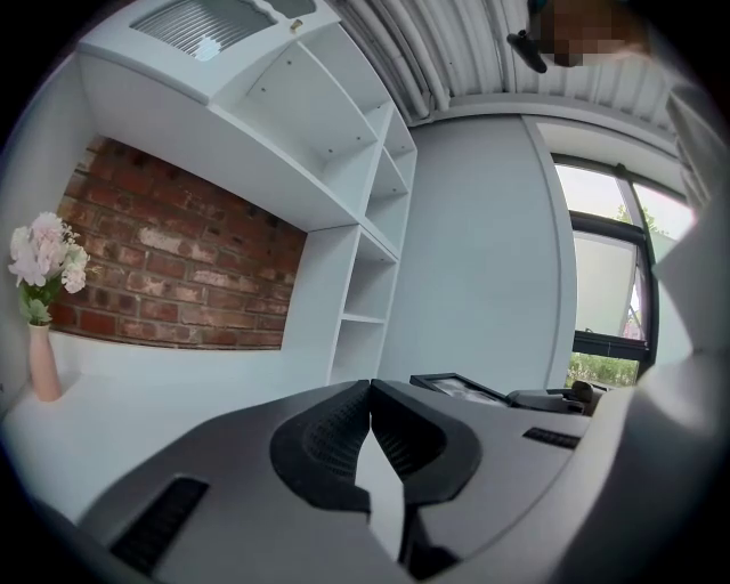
Question: Quick one: depth of the shelves @ (375,285)?
Answer: about 0.715 m

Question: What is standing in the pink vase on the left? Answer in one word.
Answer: Flowers

Question: What's the extra depth of the spot at pixel (493,234) beyond the spot at pixel (289,288)?
Answer: about 0.144 m

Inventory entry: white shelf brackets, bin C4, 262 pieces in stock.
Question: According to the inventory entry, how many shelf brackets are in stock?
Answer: There are 262 pieces in stock.

Question: For this photo, is the spot at pixel (221,388) or the spot at pixel (473,213) closer to the camera?
Answer: the spot at pixel (221,388)

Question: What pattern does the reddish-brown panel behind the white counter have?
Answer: Rows of bricks

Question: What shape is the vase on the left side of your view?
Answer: Tall and slender, with a narrow neck

